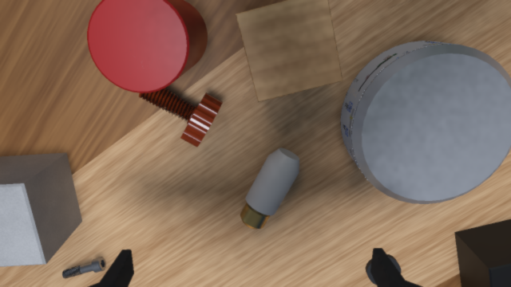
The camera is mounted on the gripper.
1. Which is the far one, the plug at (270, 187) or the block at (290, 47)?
I'd go with the plug.
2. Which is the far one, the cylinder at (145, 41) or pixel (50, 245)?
I'd go with pixel (50, 245).
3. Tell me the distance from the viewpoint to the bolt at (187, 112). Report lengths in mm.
The camera is 204 mm from the bolt at (187, 112).
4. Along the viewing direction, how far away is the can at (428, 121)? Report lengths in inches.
About 7.4 in from the camera.
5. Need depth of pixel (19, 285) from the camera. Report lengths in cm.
About 26.0 cm.
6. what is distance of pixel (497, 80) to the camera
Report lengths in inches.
Pixel (497, 80) sits about 7.2 in away.
